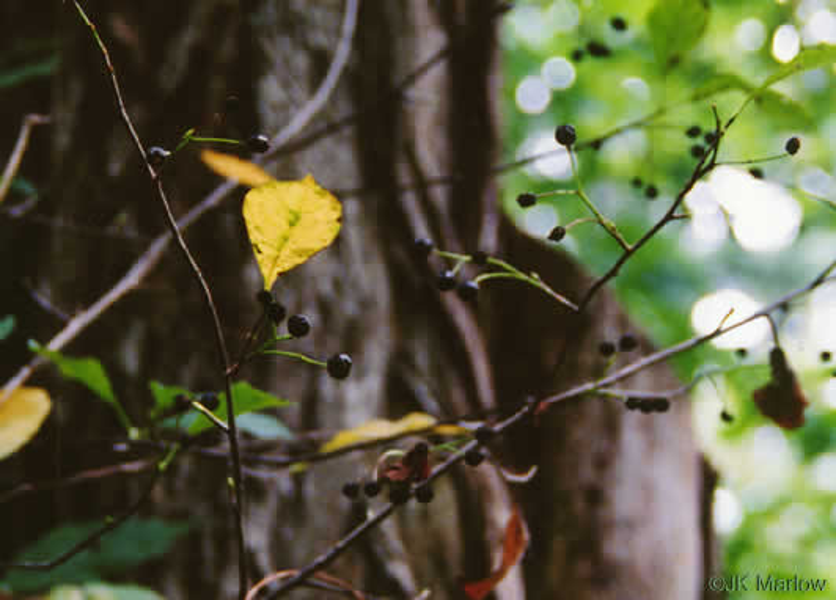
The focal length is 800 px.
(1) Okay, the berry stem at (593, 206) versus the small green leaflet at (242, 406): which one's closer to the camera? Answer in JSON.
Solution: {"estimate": "berry stem"}
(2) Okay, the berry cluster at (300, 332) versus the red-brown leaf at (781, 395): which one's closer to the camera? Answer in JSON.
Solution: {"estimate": "berry cluster"}
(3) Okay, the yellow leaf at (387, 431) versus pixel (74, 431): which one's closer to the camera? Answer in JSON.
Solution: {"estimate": "yellow leaf at (387, 431)"}
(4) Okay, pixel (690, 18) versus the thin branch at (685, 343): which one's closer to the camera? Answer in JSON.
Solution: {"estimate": "thin branch at (685, 343)"}
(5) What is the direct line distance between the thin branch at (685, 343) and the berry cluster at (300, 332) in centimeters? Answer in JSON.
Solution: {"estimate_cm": 12.4}
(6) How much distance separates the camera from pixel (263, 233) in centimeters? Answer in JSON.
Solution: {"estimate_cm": 20.1}
